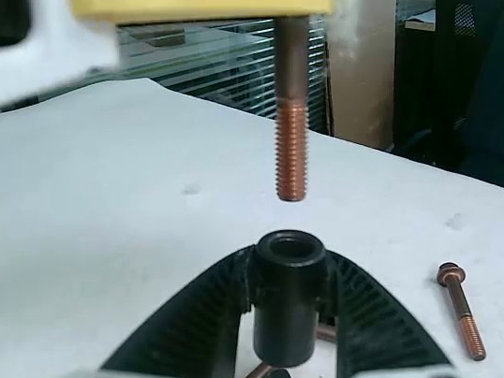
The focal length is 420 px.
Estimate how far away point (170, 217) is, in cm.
37.8
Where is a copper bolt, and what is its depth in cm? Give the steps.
Location: (450, 276)
Edge pixels: (445, 263), (485, 356)
Size in the image = sqrt((485 - 445)^2 + (356 - 263)^2) = 101 px
True size: about 7.1 cm
Distance from the camera = focal length * true size / size in the image = 420 * 7.1 / 101 = 29.5 cm
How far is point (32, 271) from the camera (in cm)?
31.2
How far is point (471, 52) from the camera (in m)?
0.52
